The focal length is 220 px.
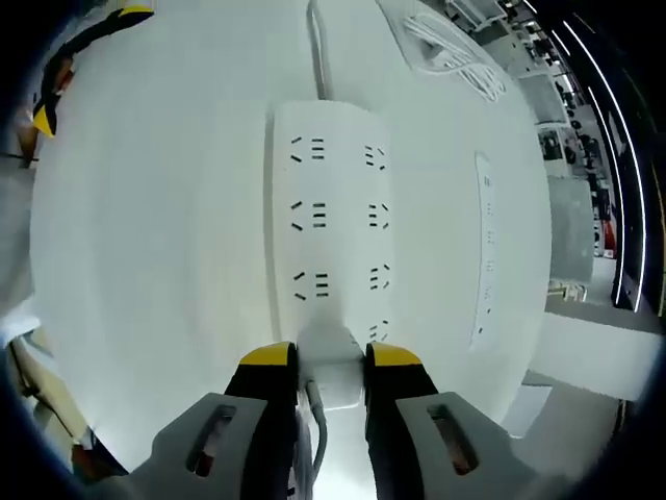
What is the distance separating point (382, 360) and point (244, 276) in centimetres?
11.5

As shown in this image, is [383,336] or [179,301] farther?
[383,336]

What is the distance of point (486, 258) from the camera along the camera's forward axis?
27.8 cm

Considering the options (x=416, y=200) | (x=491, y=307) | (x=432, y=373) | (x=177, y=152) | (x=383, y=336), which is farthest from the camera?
(x=491, y=307)

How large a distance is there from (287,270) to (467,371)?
1.204ft

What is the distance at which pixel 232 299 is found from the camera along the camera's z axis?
151 mm

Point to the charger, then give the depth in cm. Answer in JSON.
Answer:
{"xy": [333, 379], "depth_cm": 9.5}

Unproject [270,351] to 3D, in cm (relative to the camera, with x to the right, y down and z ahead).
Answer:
(-3.0, 4.8, 9.3)

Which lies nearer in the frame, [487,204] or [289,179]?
[289,179]

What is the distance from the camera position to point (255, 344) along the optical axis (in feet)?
0.52

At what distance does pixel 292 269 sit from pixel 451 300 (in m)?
0.21

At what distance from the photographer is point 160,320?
12.7cm

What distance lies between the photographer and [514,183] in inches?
12.64

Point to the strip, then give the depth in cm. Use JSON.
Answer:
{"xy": [331, 219], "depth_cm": 14.7}

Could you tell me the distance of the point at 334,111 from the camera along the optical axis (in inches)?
5.73

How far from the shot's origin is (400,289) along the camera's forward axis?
20.8 centimetres

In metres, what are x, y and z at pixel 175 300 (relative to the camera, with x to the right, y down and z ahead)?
(-0.121, 0.039, 0.133)

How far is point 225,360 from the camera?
149mm

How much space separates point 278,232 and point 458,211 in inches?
8.60
